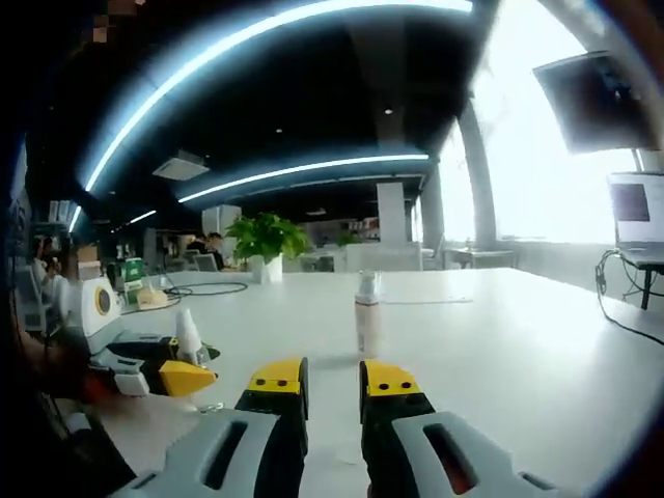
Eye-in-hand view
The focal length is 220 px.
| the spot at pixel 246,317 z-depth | 46.5 cm |
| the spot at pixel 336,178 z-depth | 509.0 cm |
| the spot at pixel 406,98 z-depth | 227.7 cm |
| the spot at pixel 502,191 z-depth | 167.2 cm |
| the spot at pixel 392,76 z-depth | 188.3 cm |
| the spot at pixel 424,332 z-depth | 35.4 cm |
